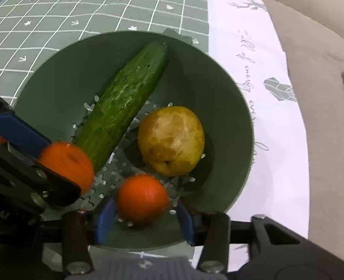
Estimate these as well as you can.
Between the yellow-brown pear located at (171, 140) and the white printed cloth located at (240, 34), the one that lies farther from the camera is the white printed cloth.
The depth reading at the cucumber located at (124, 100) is 19.4 cm.
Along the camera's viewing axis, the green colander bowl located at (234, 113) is 19.4 cm out.
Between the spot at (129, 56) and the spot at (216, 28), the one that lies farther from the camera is the spot at (216, 28).
